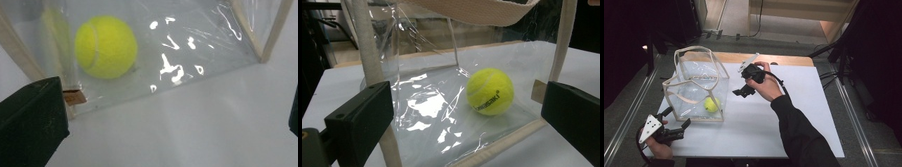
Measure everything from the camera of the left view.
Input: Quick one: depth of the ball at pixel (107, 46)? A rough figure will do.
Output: 22 cm
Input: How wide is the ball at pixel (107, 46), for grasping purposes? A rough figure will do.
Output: 6 cm
